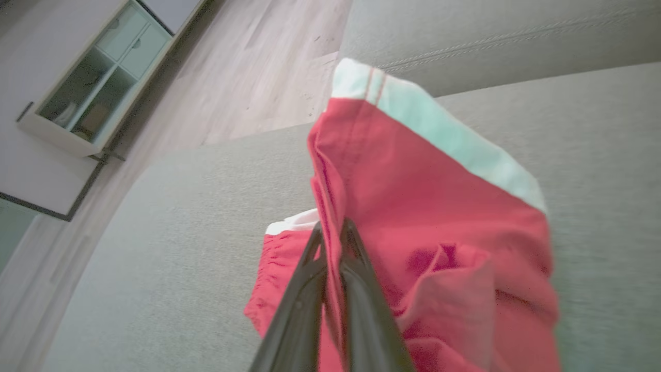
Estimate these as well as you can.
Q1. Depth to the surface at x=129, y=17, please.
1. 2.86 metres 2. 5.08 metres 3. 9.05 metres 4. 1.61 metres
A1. 4. 1.61 metres

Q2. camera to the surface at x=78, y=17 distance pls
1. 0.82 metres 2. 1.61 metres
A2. 2. 1.61 metres

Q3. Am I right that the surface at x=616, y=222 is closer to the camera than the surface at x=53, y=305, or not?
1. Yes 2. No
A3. 1. Yes

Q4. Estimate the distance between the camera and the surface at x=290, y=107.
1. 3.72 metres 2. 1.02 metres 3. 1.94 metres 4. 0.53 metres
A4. 2. 1.02 metres

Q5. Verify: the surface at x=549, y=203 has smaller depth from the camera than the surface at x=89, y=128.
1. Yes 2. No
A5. 1. Yes

